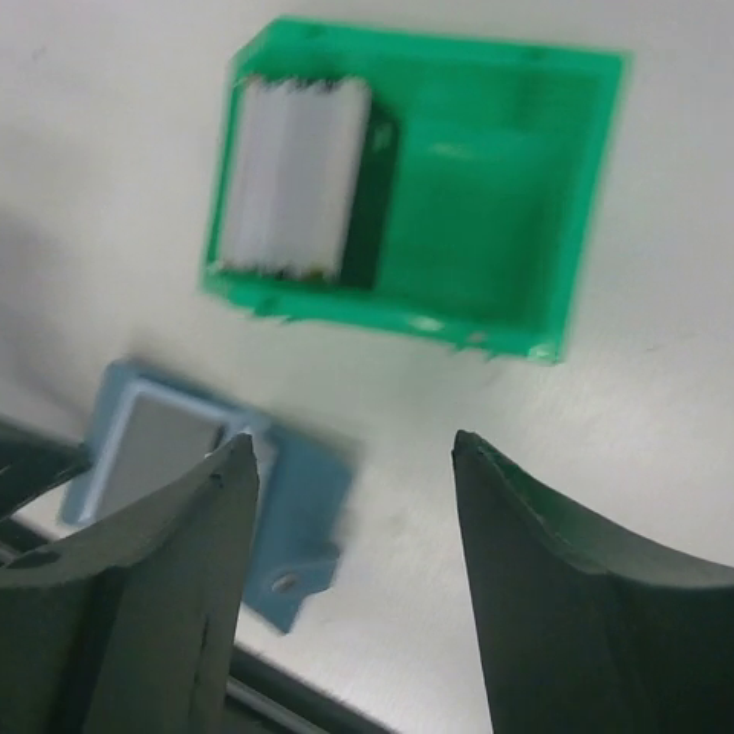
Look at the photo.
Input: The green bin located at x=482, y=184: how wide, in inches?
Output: It's about 6.4 inches across.
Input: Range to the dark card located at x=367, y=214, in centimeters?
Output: That's 29.2 centimeters.
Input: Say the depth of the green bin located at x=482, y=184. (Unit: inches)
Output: 12.1 inches.
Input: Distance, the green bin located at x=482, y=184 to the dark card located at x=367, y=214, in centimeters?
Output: Looks like 6.4 centimeters.
